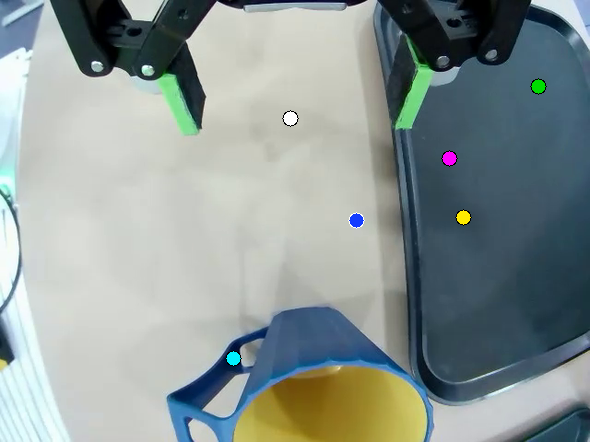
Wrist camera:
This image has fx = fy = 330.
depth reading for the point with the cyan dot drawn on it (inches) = 7
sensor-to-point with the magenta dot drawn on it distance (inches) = 9
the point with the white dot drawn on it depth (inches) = 9
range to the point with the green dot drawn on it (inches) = 9
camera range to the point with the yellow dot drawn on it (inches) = 9
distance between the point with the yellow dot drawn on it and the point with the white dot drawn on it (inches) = 6
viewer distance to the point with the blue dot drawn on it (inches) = 9
